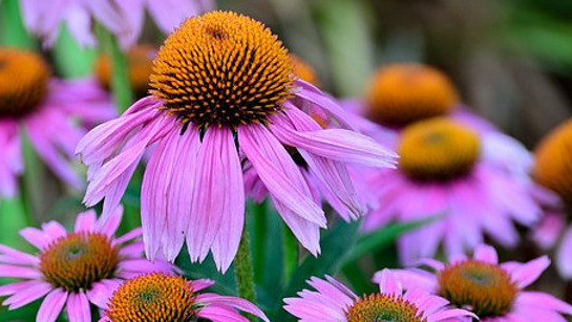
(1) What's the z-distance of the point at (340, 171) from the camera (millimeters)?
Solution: 351 millimetres.
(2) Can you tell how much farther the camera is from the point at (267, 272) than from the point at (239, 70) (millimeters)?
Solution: 54 millimetres.
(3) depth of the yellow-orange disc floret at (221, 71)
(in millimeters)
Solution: 354 millimetres.
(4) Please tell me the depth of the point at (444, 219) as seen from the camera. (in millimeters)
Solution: 505 millimetres.
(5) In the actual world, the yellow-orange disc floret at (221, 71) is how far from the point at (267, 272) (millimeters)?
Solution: 75 millimetres.
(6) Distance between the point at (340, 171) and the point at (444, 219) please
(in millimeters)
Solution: 161 millimetres.
